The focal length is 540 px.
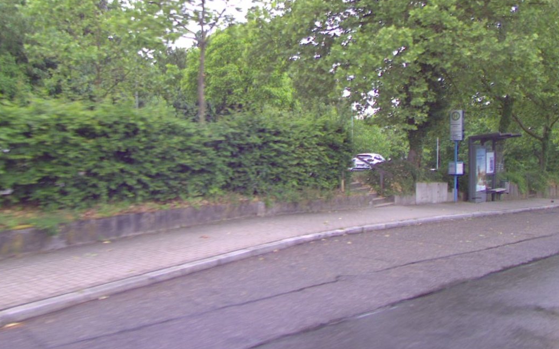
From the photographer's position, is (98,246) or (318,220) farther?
(318,220)

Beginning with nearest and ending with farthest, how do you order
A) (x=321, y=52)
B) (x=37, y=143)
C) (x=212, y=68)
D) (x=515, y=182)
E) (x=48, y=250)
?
(x=48, y=250)
(x=37, y=143)
(x=321, y=52)
(x=515, y=182)
(x=212, y=68)

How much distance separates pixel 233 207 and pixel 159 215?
8.34ft

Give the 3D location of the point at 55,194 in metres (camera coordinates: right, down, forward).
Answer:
(-3.60, 0.32, 8.24)

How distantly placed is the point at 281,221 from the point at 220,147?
2121 millimetres

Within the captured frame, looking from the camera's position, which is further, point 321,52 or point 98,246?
point 321,52

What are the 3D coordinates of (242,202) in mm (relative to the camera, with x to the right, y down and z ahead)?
(-860, 632, 12323)

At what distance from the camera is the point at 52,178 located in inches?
342

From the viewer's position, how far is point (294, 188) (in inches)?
588

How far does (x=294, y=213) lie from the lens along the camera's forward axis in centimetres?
1349

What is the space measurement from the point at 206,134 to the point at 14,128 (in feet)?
15.3

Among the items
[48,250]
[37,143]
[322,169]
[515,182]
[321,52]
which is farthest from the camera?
[515,182]

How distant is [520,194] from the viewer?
29.8 meters

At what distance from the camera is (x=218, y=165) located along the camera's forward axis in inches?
466

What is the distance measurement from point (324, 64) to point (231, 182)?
29.8ft

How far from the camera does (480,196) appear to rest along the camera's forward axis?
23734 mm

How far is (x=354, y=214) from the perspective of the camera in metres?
14.4

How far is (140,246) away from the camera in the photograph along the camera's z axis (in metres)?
8.22

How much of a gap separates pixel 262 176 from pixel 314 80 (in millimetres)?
7122

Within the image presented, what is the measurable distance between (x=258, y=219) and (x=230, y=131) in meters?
2.03

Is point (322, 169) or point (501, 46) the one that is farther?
point (501, 46)

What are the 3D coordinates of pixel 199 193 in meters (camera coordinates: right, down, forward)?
(-1.77, 0.42, 11.80)

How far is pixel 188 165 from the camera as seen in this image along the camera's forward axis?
11.5m
